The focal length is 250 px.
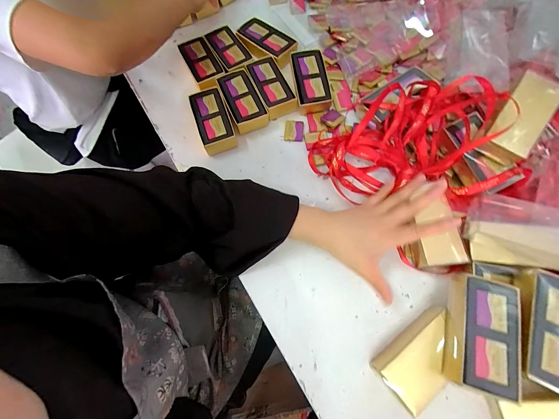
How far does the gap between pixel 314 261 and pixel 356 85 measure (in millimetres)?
343

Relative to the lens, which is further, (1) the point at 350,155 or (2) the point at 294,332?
(1) the point at 350,155

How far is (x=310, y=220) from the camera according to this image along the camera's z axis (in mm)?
326

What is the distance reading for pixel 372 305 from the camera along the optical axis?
1.107ft

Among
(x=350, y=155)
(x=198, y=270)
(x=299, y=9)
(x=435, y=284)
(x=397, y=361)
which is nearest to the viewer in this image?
(x=397, y=361)

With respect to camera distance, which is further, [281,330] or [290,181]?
[290,181]

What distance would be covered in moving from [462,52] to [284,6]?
402 mm

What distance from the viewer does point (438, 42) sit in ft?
1.541

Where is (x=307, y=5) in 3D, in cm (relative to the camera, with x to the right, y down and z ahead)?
(6.1, -44.6, 53.7)

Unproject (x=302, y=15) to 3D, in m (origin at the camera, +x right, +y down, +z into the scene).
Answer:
(0.052, -0.439, 0.556)

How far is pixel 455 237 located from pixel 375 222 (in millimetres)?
113

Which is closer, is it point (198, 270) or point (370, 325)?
point (370, 325)

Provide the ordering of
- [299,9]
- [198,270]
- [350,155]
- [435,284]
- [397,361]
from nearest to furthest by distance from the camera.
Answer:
[397,361] < [435,284] < [350,155] < [198,270] < [299,9]

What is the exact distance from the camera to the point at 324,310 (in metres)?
0.338

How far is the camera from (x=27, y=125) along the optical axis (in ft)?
2.099

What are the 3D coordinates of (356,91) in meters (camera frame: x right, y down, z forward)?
(0.145, -0.222, 0.463)

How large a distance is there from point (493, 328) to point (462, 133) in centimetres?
26.0

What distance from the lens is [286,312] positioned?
342 millimetres

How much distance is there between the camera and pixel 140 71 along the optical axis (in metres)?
0.503

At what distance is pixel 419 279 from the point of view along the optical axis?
1.137ft

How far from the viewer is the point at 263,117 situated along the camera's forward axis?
0.417 metres

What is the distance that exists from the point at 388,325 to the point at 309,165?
262 mm

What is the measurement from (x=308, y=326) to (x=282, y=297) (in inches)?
2.05
